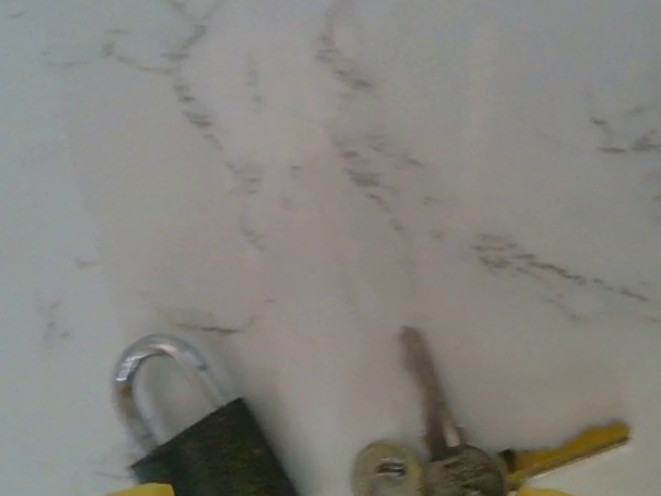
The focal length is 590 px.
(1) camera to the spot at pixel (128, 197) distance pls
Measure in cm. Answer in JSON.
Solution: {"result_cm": 14.0}
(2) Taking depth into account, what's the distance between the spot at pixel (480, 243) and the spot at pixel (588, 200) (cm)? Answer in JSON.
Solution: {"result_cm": 2.0}
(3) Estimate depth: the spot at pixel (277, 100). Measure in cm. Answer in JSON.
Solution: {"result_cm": 12.5}
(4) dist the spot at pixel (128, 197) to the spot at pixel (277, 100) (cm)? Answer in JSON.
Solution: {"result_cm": 4.4}
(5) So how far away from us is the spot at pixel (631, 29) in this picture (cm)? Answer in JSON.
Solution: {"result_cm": 10.0}
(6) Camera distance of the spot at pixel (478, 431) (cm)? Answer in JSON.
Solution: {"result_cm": 10.9}
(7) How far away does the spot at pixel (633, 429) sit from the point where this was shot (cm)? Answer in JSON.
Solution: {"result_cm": 10.0}
